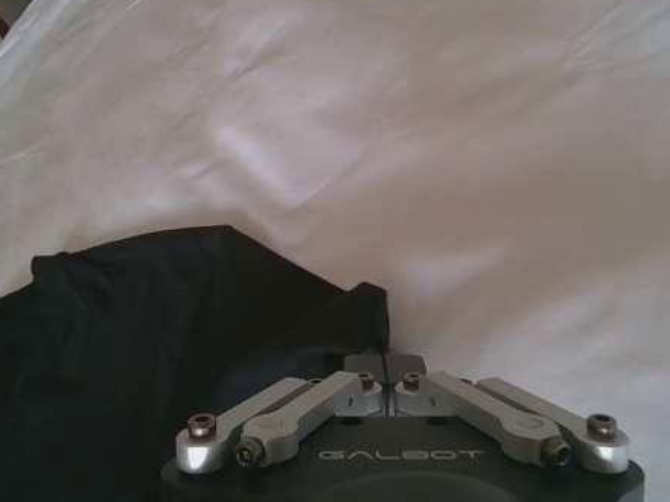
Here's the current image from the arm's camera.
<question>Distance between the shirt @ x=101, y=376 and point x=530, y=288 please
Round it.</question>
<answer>25 centimeters</answer>
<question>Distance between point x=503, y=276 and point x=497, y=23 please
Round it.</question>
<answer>19 centimeters</answer>
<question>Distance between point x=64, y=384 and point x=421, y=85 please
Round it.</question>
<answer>28 centimeters</answer>
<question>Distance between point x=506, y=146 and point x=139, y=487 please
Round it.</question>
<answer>24 centimeters</answer>
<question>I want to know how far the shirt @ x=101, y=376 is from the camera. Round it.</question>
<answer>35 centimeters</answer>
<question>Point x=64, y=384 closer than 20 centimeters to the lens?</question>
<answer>no</answer>
